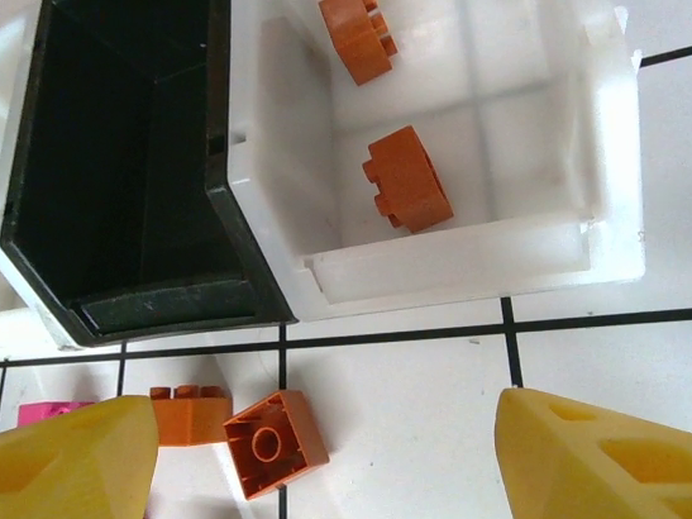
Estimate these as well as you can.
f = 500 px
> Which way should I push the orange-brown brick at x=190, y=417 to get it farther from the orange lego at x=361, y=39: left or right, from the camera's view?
Left
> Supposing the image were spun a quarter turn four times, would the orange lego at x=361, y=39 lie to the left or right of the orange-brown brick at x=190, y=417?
Right
